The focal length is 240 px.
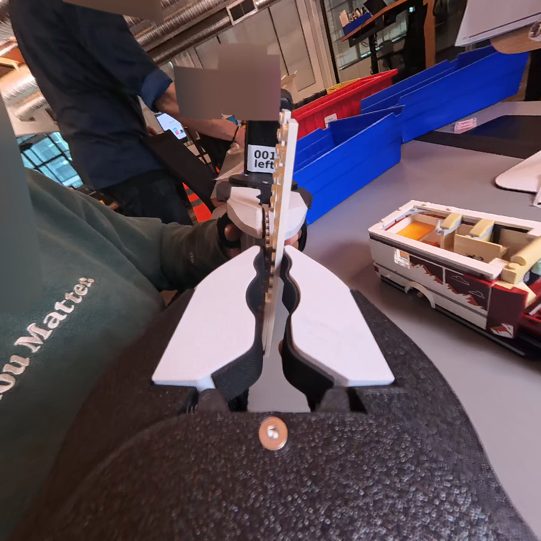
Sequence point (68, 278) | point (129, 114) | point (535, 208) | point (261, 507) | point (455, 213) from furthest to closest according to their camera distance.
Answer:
point (129, 114) > point (535, 208) > point (68, 278) > point (455, 213) > point (261, 507)

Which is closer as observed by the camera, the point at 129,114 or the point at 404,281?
the point at 404,281

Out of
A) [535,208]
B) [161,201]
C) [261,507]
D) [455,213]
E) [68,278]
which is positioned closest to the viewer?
[261,507]

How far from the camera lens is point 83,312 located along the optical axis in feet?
0.738

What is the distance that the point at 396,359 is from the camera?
0.069 m

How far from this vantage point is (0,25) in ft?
8.214

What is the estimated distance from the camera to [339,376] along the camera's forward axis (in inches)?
2.56

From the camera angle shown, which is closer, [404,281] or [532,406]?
[532,406]

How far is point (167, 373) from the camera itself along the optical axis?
66mm

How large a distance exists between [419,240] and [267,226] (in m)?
0.175

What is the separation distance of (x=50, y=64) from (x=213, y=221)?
0.801 m

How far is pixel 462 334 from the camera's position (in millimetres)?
198

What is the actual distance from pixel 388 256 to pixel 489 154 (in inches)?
13.25

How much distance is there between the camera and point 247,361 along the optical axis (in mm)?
70

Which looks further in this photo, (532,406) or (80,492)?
(532,406)

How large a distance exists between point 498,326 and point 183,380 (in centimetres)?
21.8

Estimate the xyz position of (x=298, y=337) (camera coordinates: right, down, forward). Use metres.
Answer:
(0.009, 0.021, 0.075)

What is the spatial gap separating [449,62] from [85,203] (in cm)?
93.4

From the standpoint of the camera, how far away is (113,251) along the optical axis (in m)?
0.318

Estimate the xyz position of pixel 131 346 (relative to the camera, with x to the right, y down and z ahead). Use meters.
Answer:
(-0.042, 0.023, 0.074)

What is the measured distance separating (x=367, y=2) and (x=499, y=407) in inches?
162.35

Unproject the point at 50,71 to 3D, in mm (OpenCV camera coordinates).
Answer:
(-637, -577, 690)

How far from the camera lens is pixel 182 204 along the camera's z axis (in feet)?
3.899
